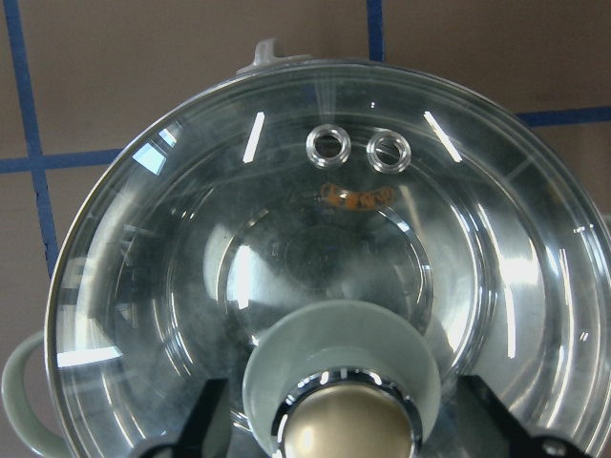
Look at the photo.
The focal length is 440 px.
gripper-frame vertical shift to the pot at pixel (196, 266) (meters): up: 0.031
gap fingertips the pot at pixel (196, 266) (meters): 0.112
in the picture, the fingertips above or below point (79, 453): above
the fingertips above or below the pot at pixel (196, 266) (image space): below
